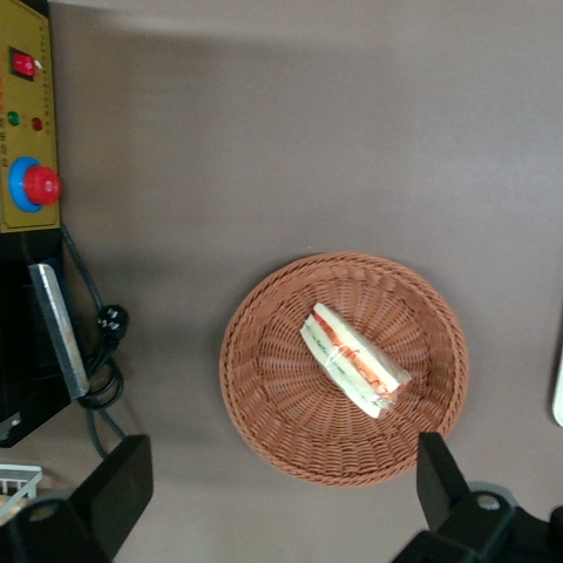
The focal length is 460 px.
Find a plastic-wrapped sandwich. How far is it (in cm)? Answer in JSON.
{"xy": [359, 368], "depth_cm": 48.0}
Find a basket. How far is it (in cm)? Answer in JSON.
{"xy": [289, 411], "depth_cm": 58.9}
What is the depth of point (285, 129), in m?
0.535
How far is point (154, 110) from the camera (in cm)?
53.2
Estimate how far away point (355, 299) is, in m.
0.558
